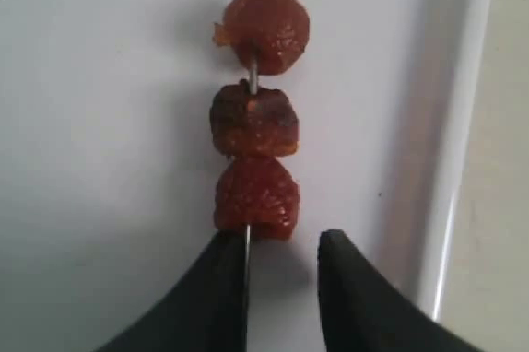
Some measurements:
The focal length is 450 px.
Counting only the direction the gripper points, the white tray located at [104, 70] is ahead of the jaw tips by 5.0 centimeters.
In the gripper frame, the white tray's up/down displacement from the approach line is 4.2 centimeters up.
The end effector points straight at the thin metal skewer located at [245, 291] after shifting 0.9 centimeters left and 0.4 centimeters down.
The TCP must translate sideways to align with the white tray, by 5.8 centimeters left.
